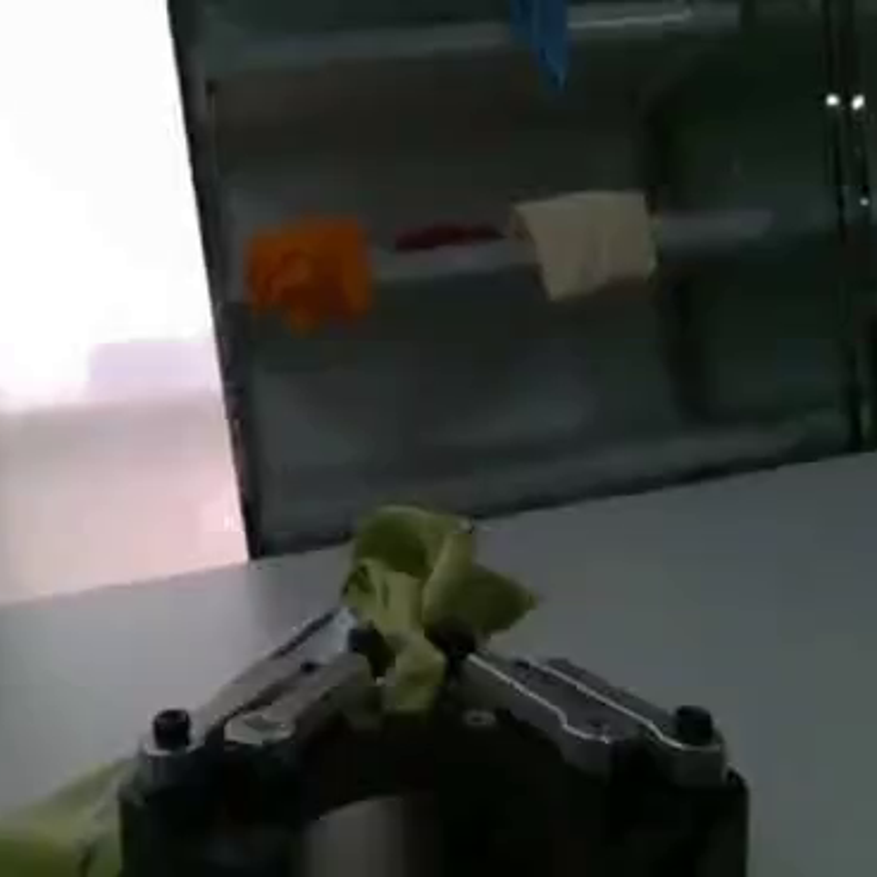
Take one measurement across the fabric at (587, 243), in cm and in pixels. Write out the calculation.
Actual size ~ 15.3 cm
Edges: (577, 194), (597, 290)
Size in the image = sqrt((597 - 577)**2 + (290 - 194)**2) = 98 px
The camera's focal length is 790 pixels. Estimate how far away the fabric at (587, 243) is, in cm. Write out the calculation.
Depth = focal length * actual size / size in the image = 790 * 15.3 / 98 = 123.3 cm
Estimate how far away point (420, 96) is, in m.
1.392
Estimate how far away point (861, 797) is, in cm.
23.3
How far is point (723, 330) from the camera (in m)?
1.510
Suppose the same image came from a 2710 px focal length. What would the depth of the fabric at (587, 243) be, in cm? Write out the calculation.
Depth = focal length * actual size / size in the image = 2710 * 15.3 / 98 = 423.1 cm
